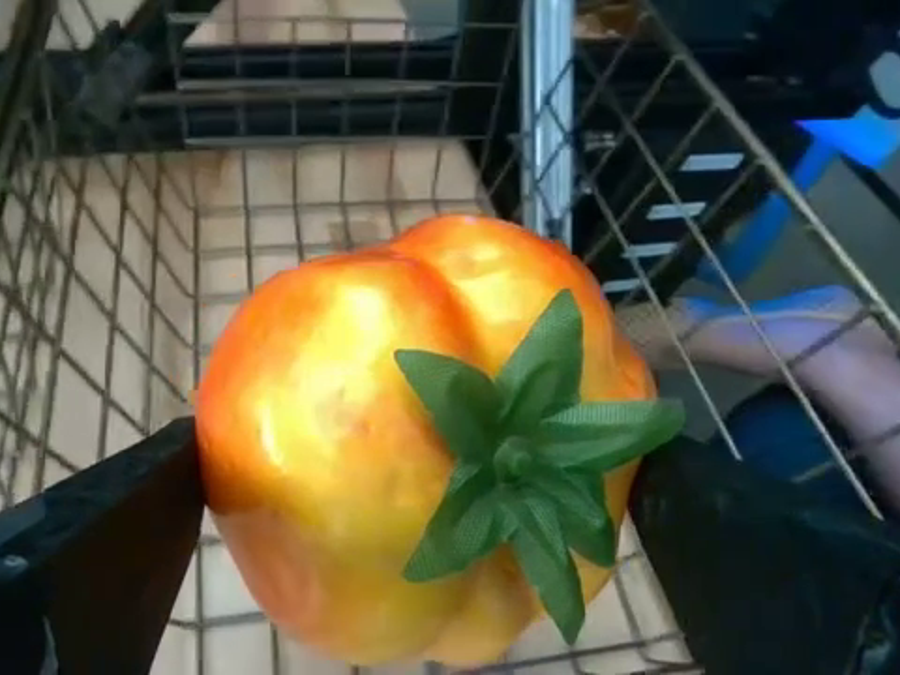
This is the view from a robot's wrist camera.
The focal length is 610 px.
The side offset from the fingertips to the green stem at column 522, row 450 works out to 1.1 centimetres to the right.
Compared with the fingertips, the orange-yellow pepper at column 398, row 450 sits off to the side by 0.6 centimetres to the left.
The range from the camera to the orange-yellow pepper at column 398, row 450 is 8.2 centimetres.
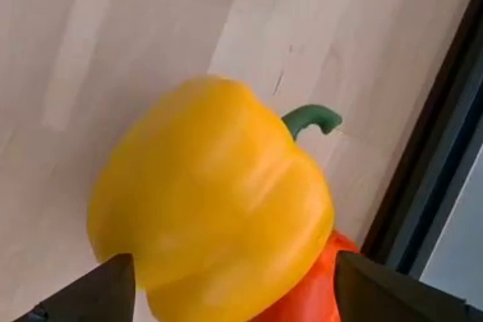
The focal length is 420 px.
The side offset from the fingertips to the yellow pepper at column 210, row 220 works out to 0.5 centimetres to the left.
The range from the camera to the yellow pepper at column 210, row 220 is 11.8 centimetres.
